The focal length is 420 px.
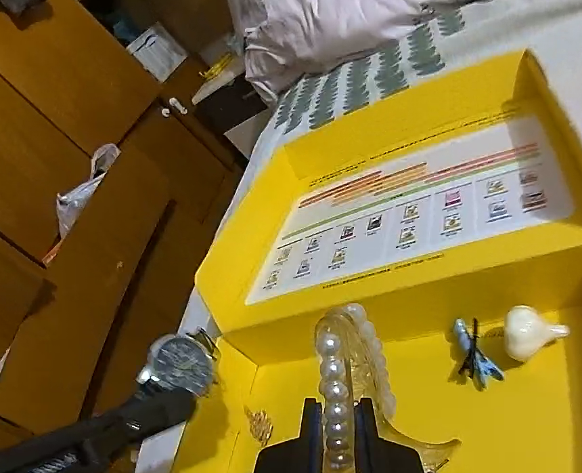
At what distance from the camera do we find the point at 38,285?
813 mm

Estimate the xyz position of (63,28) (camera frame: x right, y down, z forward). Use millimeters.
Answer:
(-799, -757, 1185)

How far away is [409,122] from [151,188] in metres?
0.931

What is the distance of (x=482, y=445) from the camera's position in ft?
0.662

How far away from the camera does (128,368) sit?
3.321 ft

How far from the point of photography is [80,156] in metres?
1.211

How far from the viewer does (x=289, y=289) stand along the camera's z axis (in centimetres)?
35.0

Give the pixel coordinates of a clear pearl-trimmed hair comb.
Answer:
[352, 347]

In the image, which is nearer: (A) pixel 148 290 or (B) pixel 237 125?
(A) pixel 148 290

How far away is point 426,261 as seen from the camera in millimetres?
272

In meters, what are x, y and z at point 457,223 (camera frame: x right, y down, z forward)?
(0.117, -0.012, 0.281)

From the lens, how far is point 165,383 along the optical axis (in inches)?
8.04

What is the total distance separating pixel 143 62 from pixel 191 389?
5.482 ft

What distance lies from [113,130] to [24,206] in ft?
1.424

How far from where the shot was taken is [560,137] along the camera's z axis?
286 mm

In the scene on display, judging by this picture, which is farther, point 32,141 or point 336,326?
point 32,141

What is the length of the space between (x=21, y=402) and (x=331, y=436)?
0.905 m

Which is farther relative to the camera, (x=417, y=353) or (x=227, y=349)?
(x=227, y=349)
